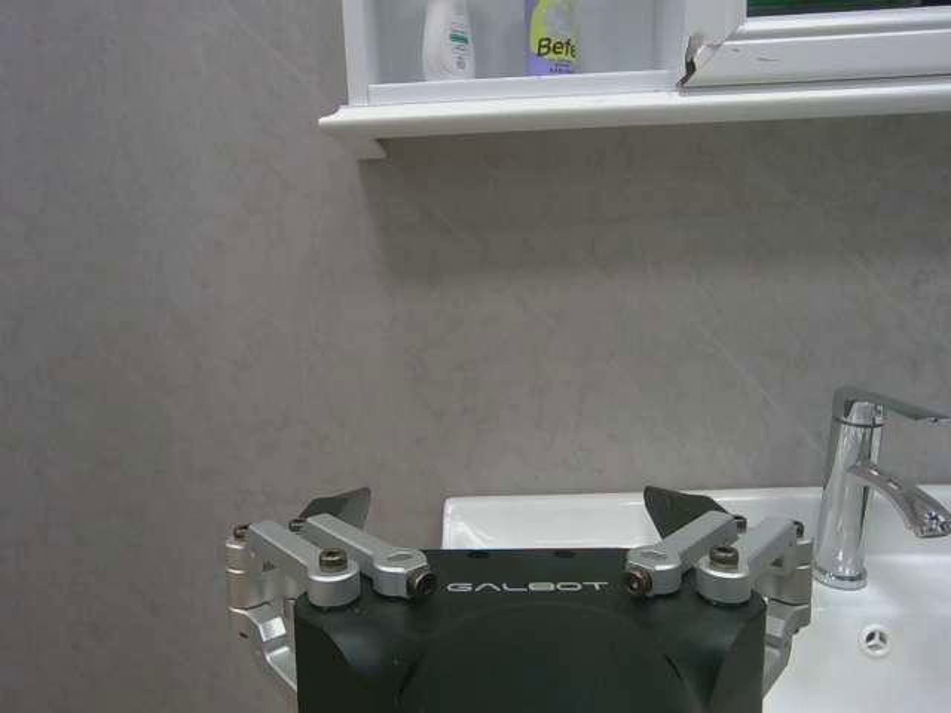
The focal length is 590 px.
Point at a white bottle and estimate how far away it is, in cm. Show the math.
Position in the image: (448, 37)
Opposite edges: (424, 40), (471, 40)
Span in the image = 471 - 424 = 47 px
True span ≈ 4.1 cm
Depth = focal length × true span / span in the image = 590 × 4.1 / 47 = 51.5 cm
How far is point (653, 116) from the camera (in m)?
0.475
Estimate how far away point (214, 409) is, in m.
0.648
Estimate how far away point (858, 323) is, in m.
0.603
